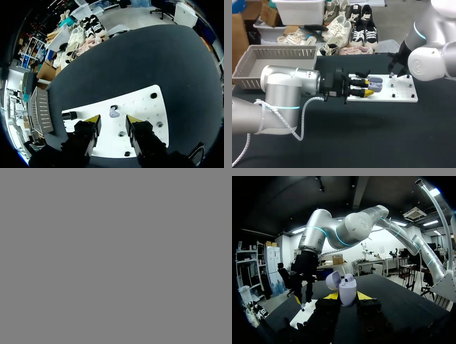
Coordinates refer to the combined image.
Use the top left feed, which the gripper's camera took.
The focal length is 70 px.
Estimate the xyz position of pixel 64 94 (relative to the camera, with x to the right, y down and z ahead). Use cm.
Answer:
(-17.7, 2.3, 22.3)

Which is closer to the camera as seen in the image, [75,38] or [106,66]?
[106,66]

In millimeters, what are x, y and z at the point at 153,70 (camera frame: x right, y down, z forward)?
(88, -37, 142)

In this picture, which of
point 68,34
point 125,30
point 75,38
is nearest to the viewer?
point 75,38

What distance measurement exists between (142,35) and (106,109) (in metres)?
0.22

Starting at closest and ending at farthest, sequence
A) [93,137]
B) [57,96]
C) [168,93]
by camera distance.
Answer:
[93,137], [168,93], [57,96]

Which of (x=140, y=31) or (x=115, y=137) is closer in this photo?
(x=115, y=137)

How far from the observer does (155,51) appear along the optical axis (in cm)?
14.5

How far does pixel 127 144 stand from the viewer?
12.7 centimetres

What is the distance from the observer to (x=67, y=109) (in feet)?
0.68

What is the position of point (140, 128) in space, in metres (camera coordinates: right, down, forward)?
(0.032, 0.047, 0.074)

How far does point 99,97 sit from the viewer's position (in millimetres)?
173

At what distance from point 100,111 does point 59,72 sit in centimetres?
80.1

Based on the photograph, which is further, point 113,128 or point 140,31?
point 140,31

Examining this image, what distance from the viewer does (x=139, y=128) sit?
74 millimetres

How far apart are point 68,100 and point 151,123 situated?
0.24 metres

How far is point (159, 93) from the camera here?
0.12m

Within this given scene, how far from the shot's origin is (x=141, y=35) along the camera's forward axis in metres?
0.16

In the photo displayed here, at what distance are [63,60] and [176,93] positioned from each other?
855 mm

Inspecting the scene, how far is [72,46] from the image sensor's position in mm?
504

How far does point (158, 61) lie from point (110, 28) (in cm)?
163.3

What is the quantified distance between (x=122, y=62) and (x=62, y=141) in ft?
1.29

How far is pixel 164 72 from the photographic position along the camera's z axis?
0.13 meters
